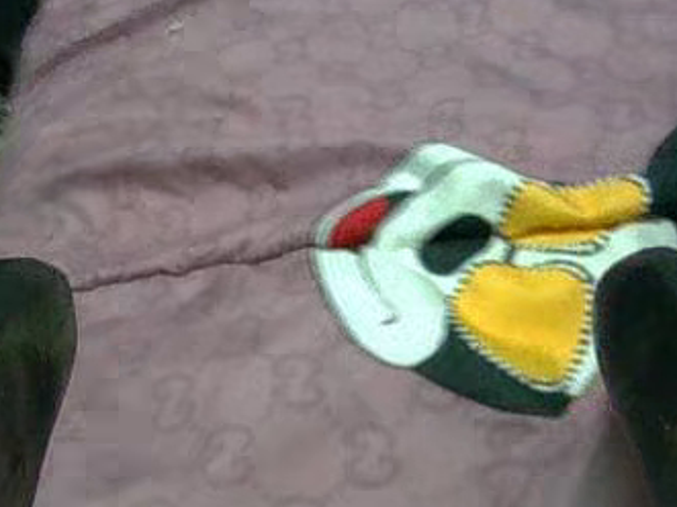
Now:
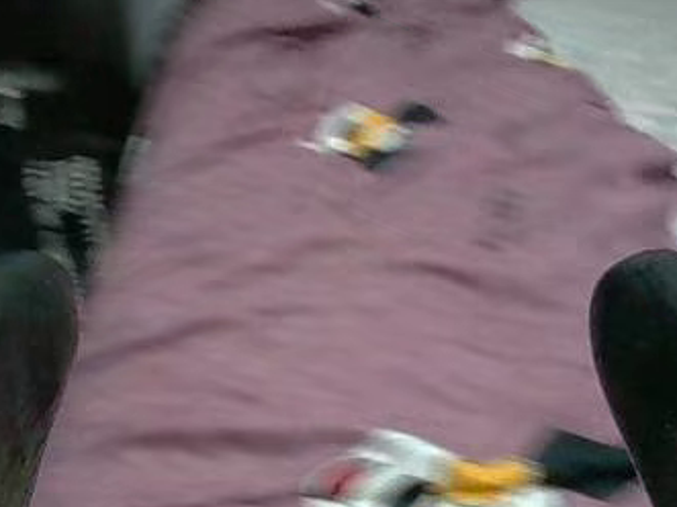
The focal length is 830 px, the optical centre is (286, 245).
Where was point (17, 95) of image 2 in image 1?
out of view
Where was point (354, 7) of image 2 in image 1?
out of view
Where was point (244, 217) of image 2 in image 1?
out of view
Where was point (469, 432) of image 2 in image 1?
[549, 134]
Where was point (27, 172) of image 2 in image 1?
out of view
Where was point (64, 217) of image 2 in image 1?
out of view
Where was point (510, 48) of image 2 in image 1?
out of view
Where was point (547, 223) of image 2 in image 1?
out of view
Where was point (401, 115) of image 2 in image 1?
out of view
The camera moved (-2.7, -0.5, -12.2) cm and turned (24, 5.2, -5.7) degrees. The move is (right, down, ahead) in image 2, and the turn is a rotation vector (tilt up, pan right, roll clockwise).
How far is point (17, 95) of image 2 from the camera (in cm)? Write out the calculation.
Match in image 1: out of view, so can't triangulate
Depth ~ 110.8 cm
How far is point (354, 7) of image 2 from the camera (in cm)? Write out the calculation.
Match in image 1: out of view, so can't triangulate
Depth ~ 113.2 cm
